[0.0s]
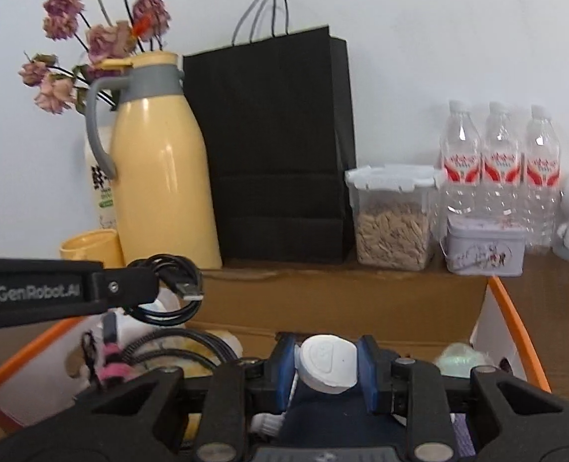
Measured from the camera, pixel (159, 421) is 0.067 m away.
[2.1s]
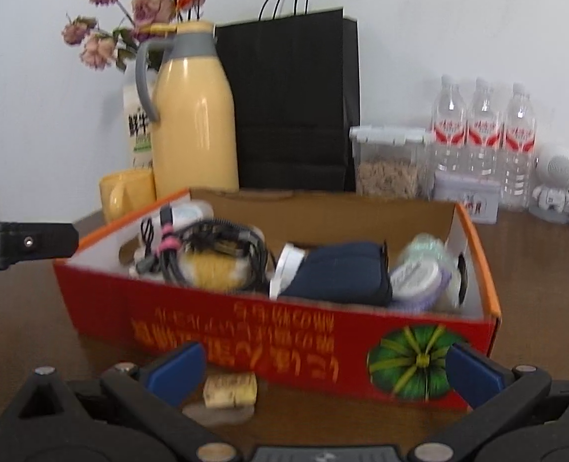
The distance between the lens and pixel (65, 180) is 1.063 m.
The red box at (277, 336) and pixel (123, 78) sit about 0.815 m from each other.
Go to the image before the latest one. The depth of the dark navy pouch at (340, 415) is 0.159 m.
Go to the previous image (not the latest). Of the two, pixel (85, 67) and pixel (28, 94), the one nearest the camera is pixel (85, 67).
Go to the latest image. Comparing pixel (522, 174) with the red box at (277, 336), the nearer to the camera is the red box at (277, 336).
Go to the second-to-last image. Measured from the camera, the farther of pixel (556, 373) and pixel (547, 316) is pixel (547, 316).
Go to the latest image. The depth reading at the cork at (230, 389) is 0.208 m.
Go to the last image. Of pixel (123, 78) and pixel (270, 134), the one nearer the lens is pixel (270, 134).
